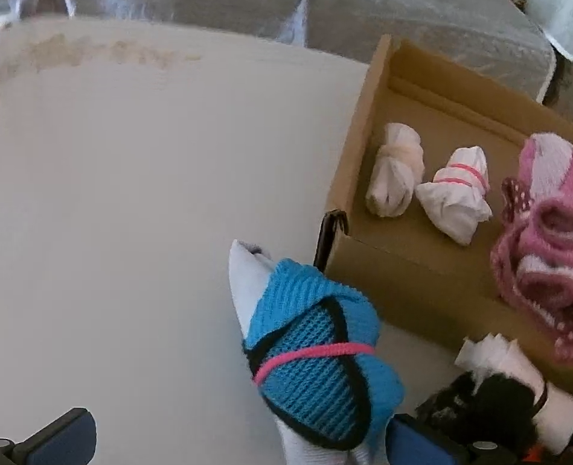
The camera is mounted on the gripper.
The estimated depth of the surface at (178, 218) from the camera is 23.0 centimetres.
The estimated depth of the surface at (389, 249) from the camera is 23.7 centimetres.
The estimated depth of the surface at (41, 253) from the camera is 20.2 centimetres.
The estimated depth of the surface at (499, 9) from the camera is 92.4 centimetres.
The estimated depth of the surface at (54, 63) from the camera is 31.9 centimetres.
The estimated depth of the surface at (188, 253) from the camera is 21.7 centimetres.
